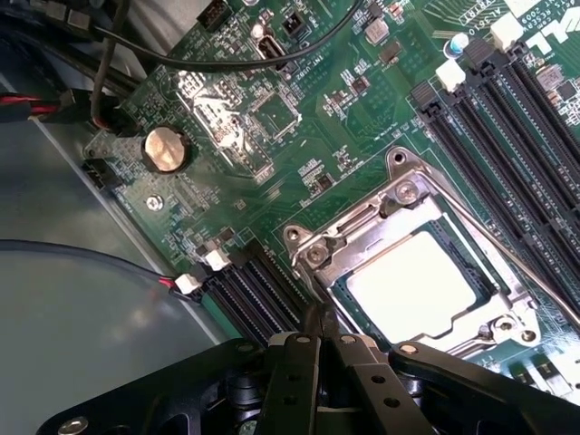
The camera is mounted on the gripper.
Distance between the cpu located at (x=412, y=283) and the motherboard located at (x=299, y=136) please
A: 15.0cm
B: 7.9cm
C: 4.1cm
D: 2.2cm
B
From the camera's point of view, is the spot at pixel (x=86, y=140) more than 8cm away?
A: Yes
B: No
A
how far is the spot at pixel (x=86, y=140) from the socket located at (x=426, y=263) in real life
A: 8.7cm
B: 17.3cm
B
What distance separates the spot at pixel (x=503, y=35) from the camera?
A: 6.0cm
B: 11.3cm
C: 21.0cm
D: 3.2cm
B
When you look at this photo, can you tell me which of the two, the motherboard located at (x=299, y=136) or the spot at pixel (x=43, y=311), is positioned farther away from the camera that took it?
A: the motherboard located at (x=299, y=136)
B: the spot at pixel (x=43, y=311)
A
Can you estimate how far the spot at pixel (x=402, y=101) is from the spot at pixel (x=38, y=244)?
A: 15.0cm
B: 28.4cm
A
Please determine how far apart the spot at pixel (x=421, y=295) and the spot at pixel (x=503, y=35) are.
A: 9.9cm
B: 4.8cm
A
